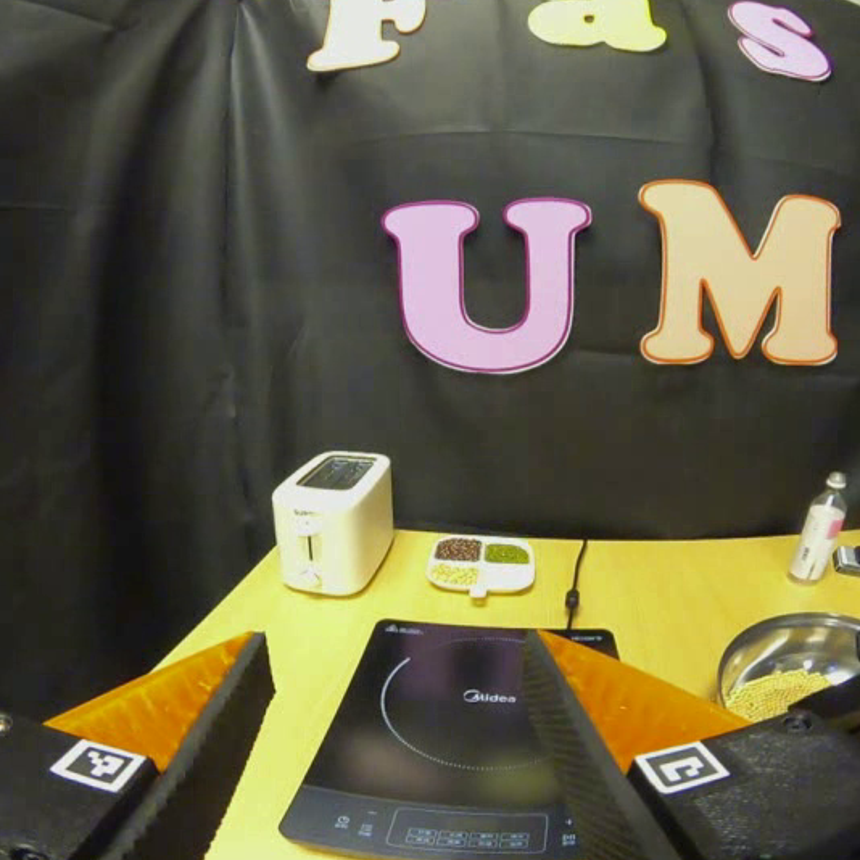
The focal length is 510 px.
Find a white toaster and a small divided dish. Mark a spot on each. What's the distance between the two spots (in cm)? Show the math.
White toaster: at (332, 520), depth ≈ 62.3 cm
Small divided dish: at (480, 561), depth ≈ 73.8 cm
Difference in the image plane ≈ 22.8 cm
Depth difference = 73.8 - 62.3 = 11.5 cm
Straight-line distance = √(difference in the image plane² + depth difference²) = √(22.8² + 11.5²) = 25.5 cm
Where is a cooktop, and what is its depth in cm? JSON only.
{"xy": [432, 743], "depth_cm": 34.8}
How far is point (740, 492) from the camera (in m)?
0.721
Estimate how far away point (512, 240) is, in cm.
72.8
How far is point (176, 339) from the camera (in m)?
0.788
